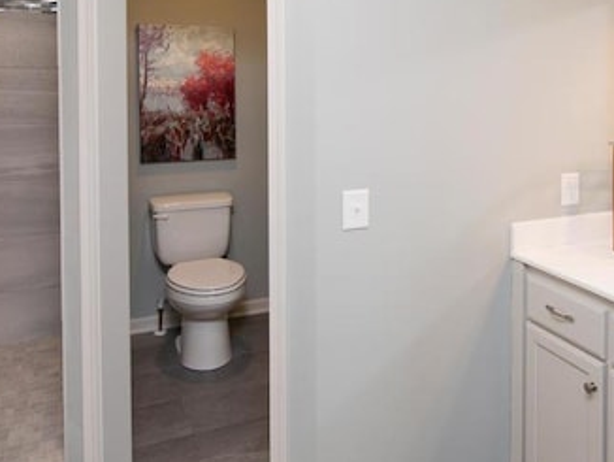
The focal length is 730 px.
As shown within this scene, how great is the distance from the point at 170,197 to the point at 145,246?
12.7 inches

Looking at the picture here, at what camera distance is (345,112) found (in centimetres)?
212

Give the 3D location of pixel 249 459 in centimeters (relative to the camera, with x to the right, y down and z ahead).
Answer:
(-21, 89, 295)

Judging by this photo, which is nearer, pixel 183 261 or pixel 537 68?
pixel 537 68

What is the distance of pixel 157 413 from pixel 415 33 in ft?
6.88

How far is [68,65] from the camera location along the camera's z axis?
253 centimetres

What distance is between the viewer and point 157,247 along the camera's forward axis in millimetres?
4224

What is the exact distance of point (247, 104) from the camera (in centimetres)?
452

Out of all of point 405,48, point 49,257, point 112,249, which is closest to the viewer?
point 405,48

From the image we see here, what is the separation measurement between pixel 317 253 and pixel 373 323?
29cm

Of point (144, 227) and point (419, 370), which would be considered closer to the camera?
point (419, 370)

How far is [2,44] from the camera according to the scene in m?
3.85

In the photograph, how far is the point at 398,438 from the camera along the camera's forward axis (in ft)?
7.58

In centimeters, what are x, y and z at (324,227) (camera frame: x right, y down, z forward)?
(6, -1, 214)

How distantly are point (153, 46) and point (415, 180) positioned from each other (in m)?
2.47

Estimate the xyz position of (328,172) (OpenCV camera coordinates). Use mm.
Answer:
(67, -168, 2123)

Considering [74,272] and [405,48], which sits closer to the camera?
[405,48]

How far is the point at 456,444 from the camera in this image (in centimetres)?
239

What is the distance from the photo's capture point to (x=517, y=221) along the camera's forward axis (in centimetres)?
239

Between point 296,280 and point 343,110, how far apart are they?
0.51 metres

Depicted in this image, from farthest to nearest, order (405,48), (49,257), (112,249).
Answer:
(49,257) > (112,249) > (405,48)

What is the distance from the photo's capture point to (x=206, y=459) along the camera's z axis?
117 inches

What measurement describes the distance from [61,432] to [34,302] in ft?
4.04
